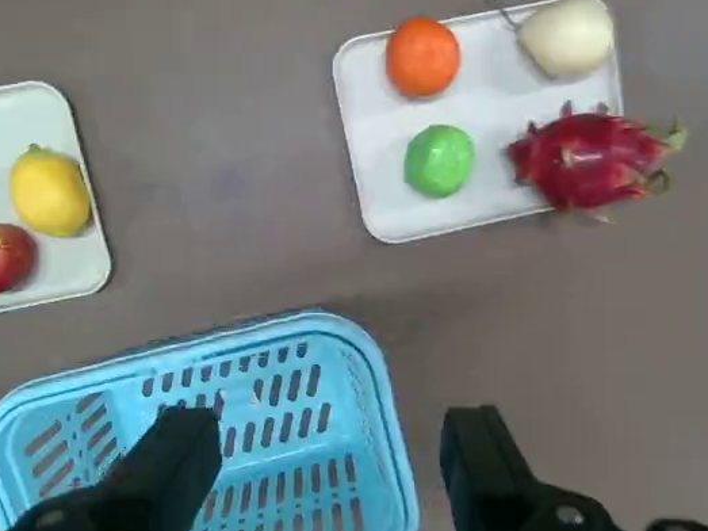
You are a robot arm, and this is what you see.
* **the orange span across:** 69 millimetres
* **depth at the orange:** 486 millimetres
